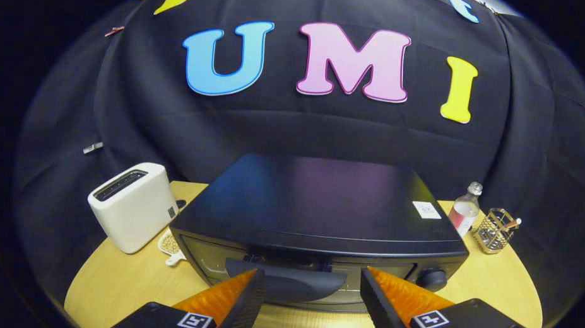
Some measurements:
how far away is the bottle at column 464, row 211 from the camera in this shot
30.7 centimetres.
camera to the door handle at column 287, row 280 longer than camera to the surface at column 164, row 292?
No.
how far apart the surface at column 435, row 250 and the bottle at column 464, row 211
27.2 centimetres.
